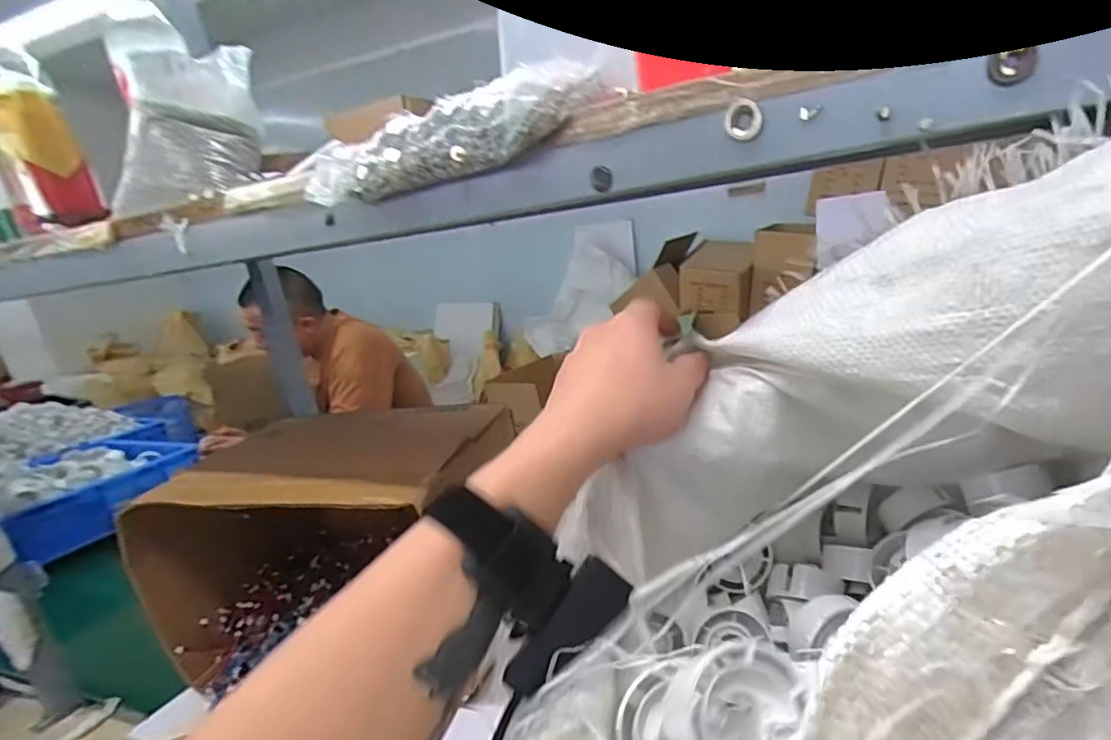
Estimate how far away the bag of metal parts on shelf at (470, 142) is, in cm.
37.5
